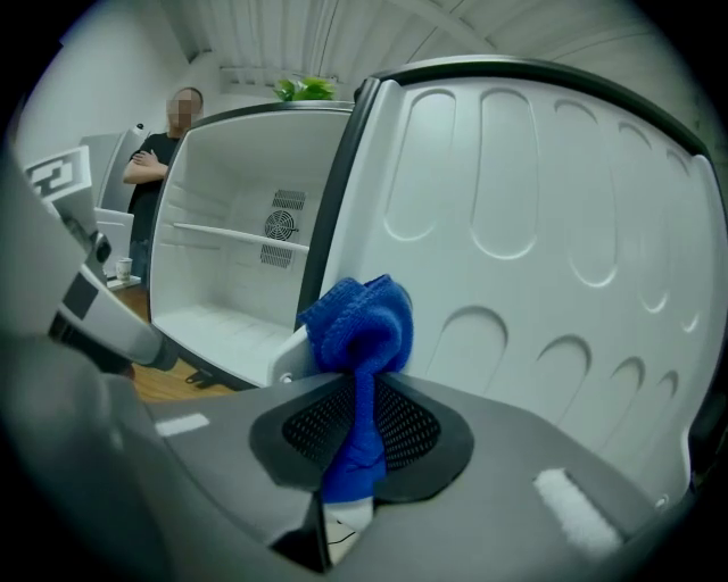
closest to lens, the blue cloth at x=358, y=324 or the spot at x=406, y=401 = spot at x=406, y=401
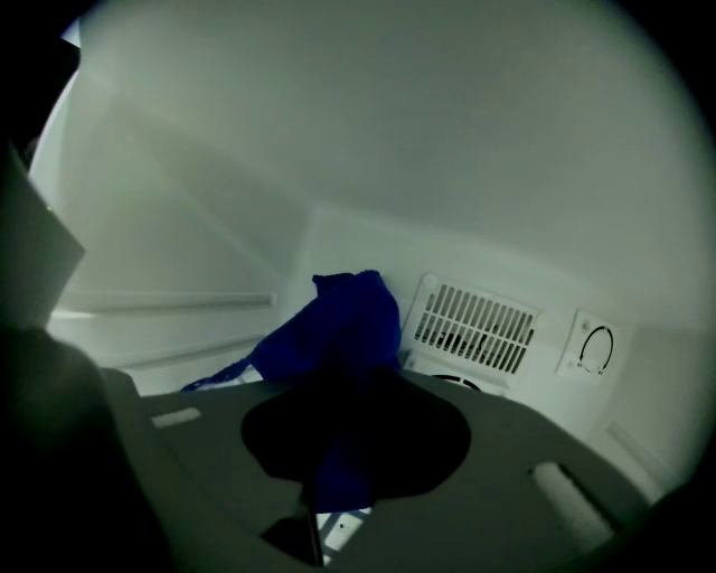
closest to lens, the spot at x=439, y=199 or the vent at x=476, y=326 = spot at x=439, y=199
